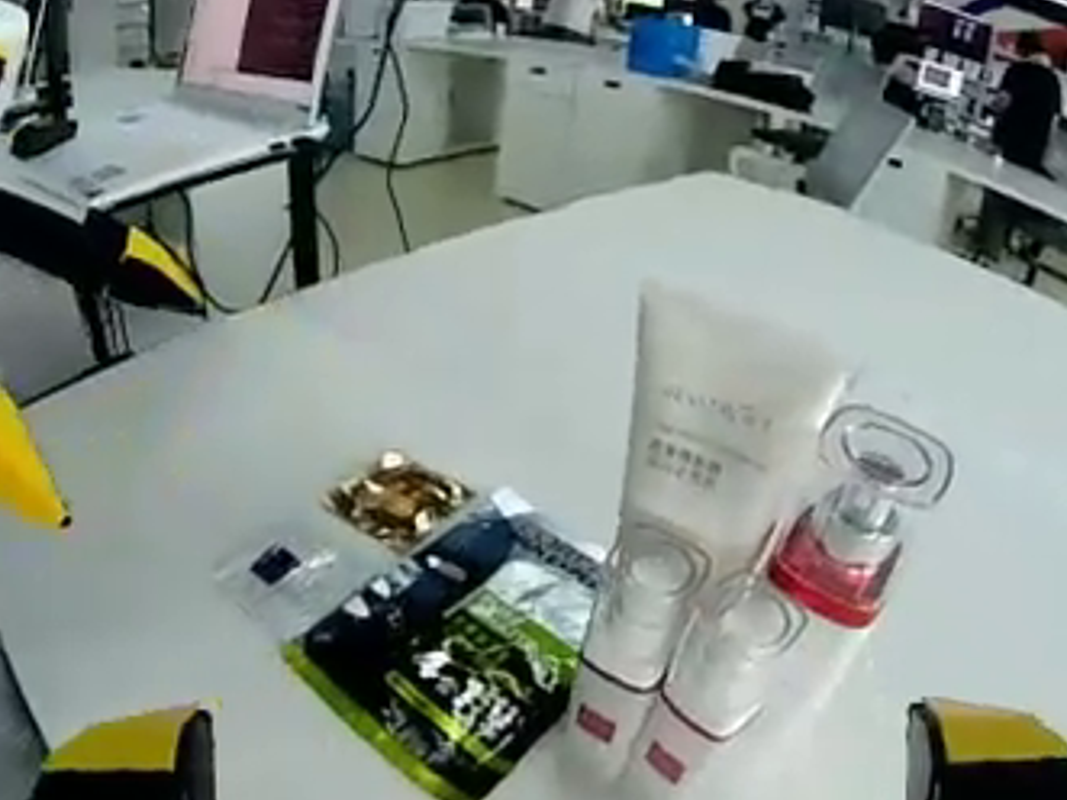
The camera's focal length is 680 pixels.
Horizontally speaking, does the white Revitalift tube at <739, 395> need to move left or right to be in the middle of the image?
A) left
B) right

A) left

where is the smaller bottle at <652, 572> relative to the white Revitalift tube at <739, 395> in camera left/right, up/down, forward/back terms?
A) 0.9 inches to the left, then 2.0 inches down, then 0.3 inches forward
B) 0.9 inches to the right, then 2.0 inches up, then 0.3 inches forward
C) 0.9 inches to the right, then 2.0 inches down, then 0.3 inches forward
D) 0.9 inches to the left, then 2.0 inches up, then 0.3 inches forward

A) 0.9 inches to the left, then 2.0 inches down, then 0.3 inches forward

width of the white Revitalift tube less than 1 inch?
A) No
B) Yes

A) No

